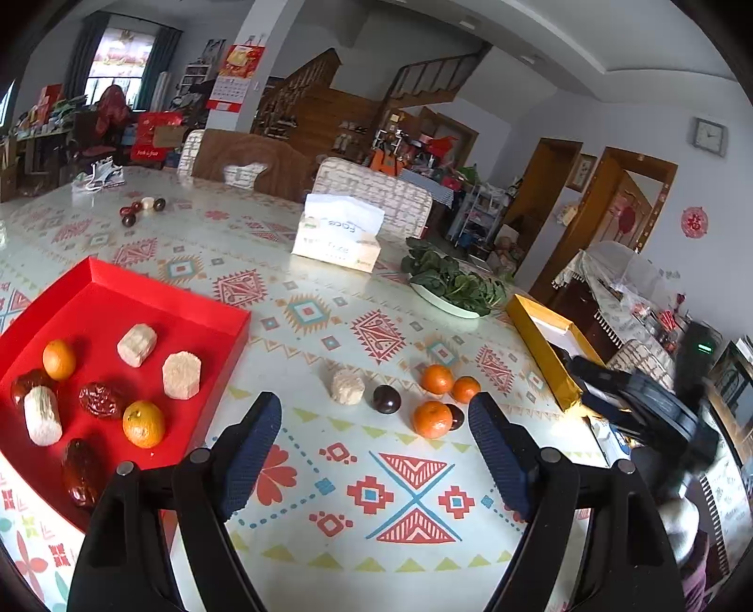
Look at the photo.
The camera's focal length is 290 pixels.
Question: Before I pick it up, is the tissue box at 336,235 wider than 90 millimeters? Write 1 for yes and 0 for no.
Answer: 1

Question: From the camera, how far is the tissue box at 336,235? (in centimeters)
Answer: 43.2 centimeters.

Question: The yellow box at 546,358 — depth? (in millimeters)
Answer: 437 millimeters.

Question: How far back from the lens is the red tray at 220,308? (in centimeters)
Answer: 24.4 centimeters.

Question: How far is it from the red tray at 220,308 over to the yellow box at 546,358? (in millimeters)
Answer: 487 millimeters.

